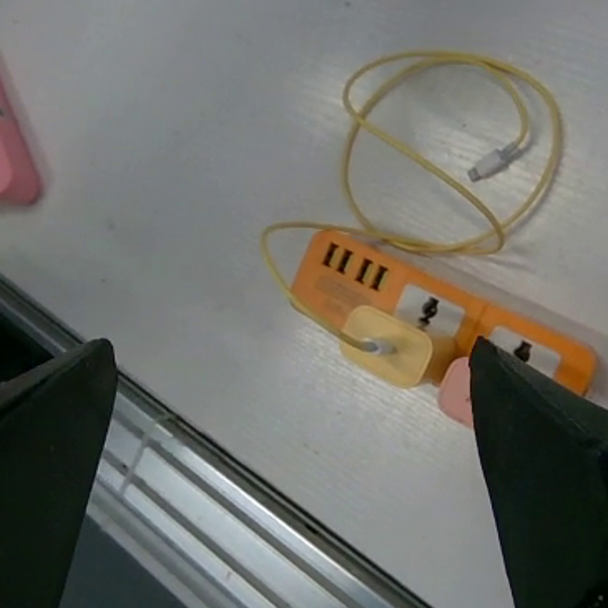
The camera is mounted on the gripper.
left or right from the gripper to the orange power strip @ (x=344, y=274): Right
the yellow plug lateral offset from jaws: Right: 48 millimetres
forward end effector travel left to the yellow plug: 75 millimetres
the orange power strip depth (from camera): 352 millimetres
